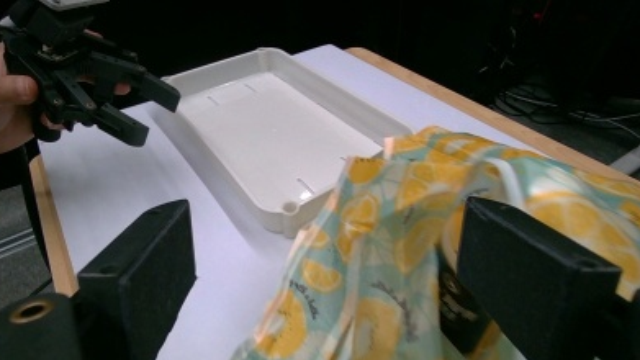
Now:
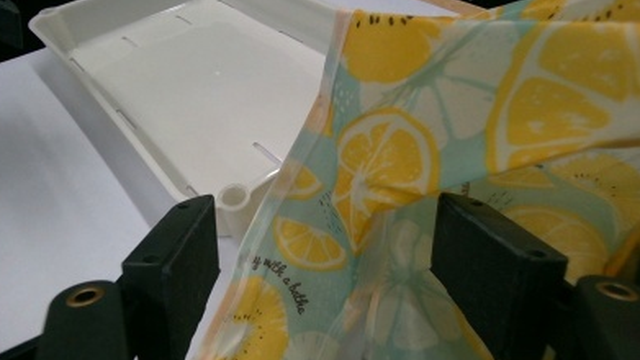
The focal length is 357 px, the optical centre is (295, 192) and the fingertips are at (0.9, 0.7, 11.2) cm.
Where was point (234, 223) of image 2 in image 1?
[288, 223]
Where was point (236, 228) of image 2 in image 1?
[289, 226]
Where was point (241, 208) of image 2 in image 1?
[293, 214]
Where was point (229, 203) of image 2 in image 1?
[287, 211]
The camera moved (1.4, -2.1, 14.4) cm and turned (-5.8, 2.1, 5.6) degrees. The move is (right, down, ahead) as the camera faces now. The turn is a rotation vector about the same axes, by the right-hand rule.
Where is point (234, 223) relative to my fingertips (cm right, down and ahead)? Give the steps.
In image 1: (288, 223)
Lens distortion: small
Without the rotation = (288, 223) rotated by (5.8, -2.1, -5.6) degrees = (276, 188)
Parallax in x = 276 - 234 = 42 px
Pixels from centre = 276 - 295 = -19 px
Depth = (focal length * move right - pixels from centre * move ahead) / parallax = (357 * 1.4 - (-19) * 14.4) / 42 = (499.8 - (-273.6)) / 42 = 773.4 / 42 = 18.4 cm
Right of the camera = (x - centre x) * depth / focal length = (234 - 295) * 18.4 / 357 = -3.1 cm
Down from the camera = (y - centre y) * depth / focal length = (223 - 192) * 18.4 / 357 = 1.6 cm
Offset = (right, down, depth) - fingertips = (-3.1, 1.6, 18.4) - (0.9, 0.7, 11.2) = (-4.0, 0.9, 7.2) cm
If I closed now, would that point be between the fingertips? no
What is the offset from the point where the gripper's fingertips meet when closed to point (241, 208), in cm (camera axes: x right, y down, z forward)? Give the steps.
In image 1: (293, 214)
Lens distortion: small
Without the rotation = (293, 214) rotated by (5.8, -2.1, -5.6) degrees = (280, 179)
Parallax in x = 280 - 241 = 39 px
Pixels from centre = 280 - 295 = -15 px
Depth = (focal length * move right - pixels from centre * move ahead) / parallax = (357 * 1.4 - (-15) * 14.4) / 39 = (499.8 - (-216)) / 39 = 715.8 / 39 = 18.4 cm
Right of the camera = (x - centre x) * depth / focal length = (241 - 295) * 18.4 / 357 = -2.8 cm
Down from the camera = (y - centre y) * depth / focal length = (208 - 192) * 18.4 / 357 = 0.8 cm
Offset = (right, down, depth) - fingertips = (-2.8, 0.8, 18.4) - (0.9, 0.7, 11.2) = (-3.7, 0.1, 7.2) cm
If I closed now, would that point be between the fingertips? no
